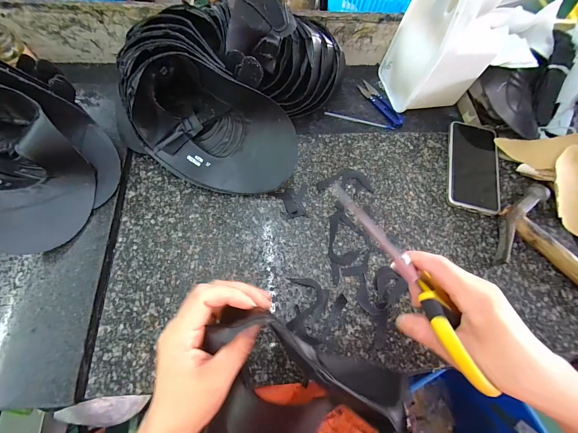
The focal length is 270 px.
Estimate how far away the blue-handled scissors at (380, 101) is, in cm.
49.9
